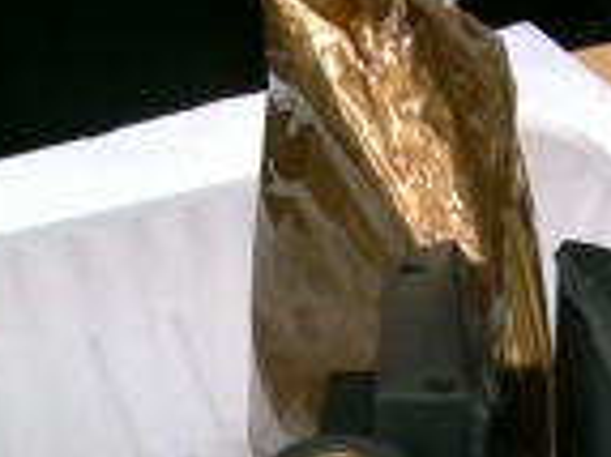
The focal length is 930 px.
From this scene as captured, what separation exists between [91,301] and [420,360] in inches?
6.89

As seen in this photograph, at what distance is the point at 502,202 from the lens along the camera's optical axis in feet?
0.35

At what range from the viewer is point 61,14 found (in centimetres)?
120.1

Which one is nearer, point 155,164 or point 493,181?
point 493,181

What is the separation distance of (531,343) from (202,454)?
19.7cm

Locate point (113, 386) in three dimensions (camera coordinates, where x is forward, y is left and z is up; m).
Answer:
(0.257, 0.050, -0.043)

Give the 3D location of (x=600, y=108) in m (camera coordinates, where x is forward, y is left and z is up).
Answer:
(0.441, -0.145, 0.059)

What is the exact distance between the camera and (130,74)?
4.220 ft

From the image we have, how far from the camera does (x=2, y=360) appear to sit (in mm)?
241

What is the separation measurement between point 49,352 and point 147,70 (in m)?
1.08

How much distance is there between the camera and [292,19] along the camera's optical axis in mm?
116

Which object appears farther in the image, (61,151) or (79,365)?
(61,151)

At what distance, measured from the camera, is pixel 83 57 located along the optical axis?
1247 millimetres

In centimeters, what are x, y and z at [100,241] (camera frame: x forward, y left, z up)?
(23.5, 4.9, -0.3)

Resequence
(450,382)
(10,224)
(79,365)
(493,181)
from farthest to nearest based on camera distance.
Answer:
(10,224) > (79,365) > (493,181) > (450,382)

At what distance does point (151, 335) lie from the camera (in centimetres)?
25.3

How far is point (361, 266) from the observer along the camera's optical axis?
4.64 inches

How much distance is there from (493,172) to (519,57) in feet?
1.27

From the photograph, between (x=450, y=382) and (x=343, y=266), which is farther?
(x=343, y=266)

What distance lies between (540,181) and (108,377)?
0.13m

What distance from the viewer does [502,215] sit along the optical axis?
10.6cm

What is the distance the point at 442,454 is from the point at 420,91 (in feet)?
0.17

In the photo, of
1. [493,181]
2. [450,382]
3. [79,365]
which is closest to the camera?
[450,382]
